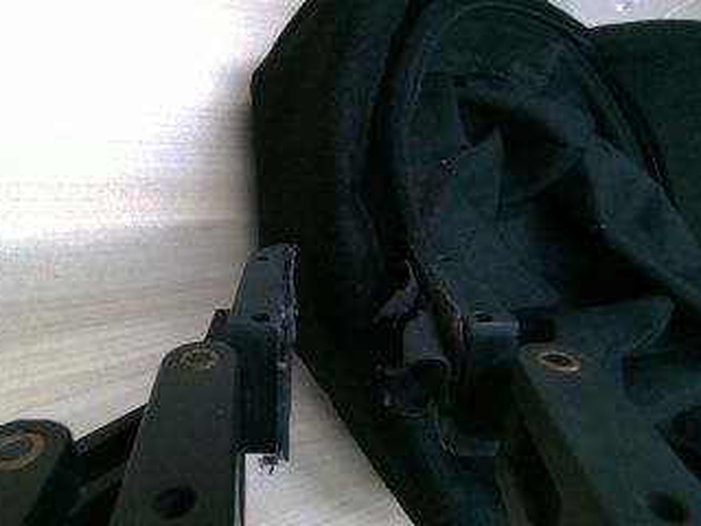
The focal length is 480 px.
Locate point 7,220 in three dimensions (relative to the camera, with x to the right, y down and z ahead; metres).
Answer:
(-0.085, -0.011, 0.110)

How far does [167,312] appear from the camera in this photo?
0.131 m

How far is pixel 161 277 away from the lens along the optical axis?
0.432 ft

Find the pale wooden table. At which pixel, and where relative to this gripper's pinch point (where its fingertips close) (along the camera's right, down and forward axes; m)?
(31, 220), offset (-0.076, -0.006, 0.006)

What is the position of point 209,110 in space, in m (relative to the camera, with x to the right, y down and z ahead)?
(-0.045, -0.048, 0.146)

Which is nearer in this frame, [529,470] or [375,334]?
[529,470]

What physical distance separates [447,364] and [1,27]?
0.136 meters

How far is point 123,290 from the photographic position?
12.5cm

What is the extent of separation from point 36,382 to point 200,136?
0.082 meters

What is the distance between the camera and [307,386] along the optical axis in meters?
0.157

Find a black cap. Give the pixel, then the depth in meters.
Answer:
(546, 209), 0.201 meters

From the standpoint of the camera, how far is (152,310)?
0.423 ft

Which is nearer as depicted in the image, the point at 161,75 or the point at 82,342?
the point at 82,342

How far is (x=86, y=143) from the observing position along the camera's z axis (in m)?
0.124

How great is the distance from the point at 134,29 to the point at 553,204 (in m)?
0.166

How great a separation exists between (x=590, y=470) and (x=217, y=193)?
0.121 meters

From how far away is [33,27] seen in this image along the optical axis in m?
0.119

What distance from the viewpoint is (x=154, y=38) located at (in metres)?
0.139
